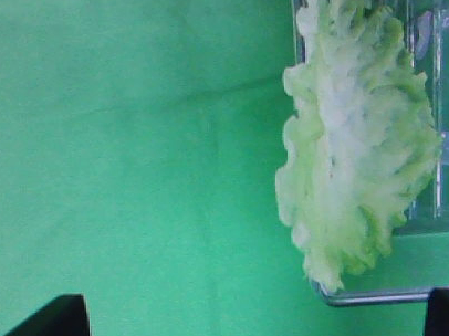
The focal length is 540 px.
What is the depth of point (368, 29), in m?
0.229
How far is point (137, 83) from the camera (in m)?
0.239
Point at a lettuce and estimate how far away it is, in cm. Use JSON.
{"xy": [357, 157], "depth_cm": 22.7}
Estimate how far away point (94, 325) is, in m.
0.271
